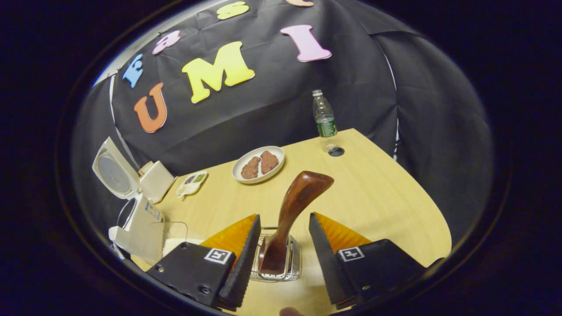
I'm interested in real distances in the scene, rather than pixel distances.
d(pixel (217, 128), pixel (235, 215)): 0.510m
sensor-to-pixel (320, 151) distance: 0.482m
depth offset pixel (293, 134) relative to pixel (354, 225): 0.476m
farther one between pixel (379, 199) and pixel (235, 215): pixel (235, 215)
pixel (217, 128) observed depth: 0.645m
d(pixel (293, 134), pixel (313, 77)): 0.342m
